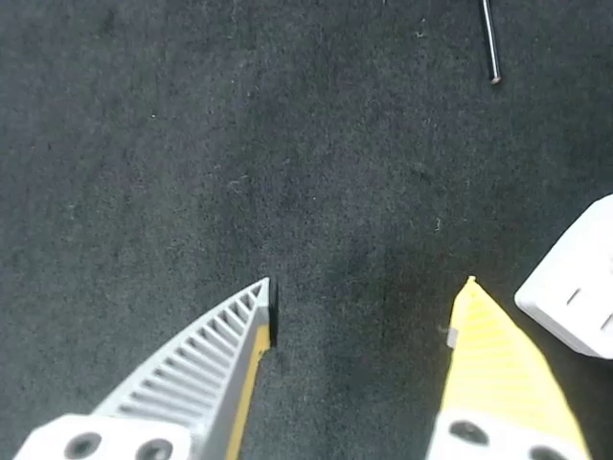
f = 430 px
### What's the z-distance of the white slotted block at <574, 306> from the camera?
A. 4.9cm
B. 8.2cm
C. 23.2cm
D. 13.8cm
D.

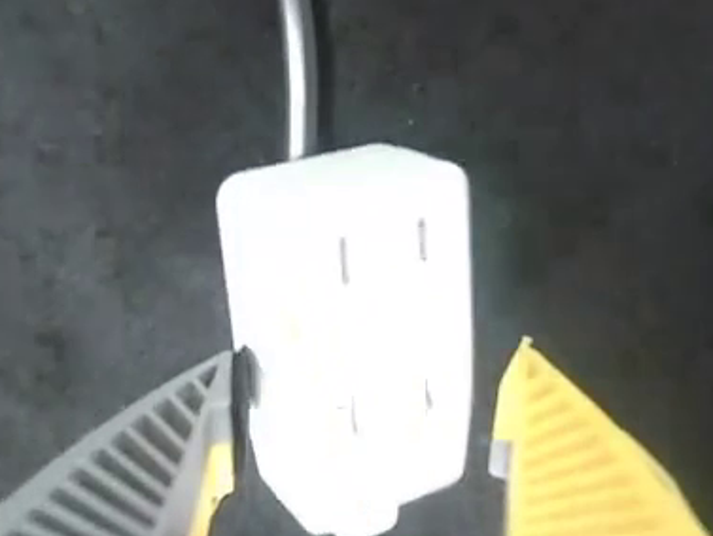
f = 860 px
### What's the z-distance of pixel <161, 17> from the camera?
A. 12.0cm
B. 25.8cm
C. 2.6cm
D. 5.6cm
A.

